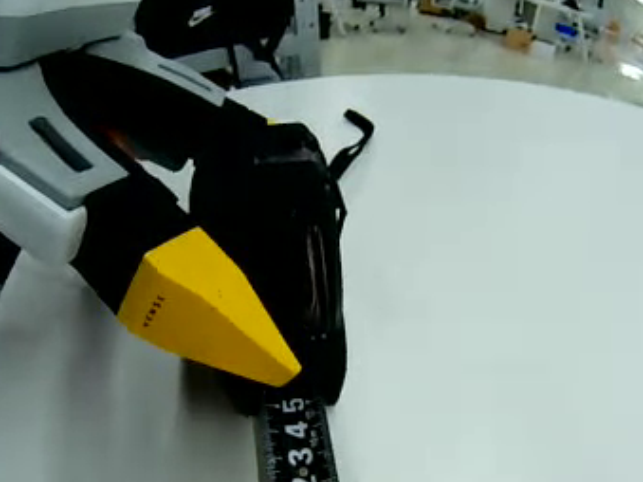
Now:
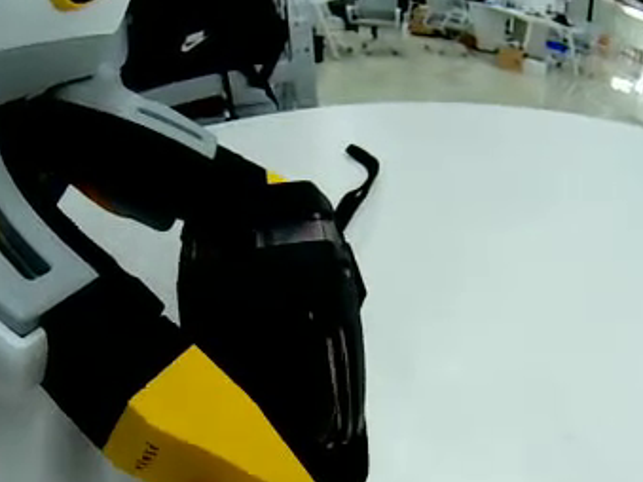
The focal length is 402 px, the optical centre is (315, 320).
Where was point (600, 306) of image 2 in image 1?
[577, 258]
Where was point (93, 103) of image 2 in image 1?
[120, 58]
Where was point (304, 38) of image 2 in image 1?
[310, 14]
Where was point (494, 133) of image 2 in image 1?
[487, 104]
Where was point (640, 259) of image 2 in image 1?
[621, 221]
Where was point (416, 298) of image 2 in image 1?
[402, 241]
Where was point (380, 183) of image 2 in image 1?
[373, 143]
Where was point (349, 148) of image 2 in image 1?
[347, 113]
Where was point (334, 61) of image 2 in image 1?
[340, 38]
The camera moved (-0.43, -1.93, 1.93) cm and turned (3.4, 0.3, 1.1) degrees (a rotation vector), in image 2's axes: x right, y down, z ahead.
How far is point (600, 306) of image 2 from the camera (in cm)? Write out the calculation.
In image 1: (577, 258)
Lens distortion: too large to triangulate
Depth ~ 17.7 cm
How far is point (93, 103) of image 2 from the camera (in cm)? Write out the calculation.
In image 1: (120, 58)
Lens distortion: too large to triangulate
Depth ~ 10.8 cm
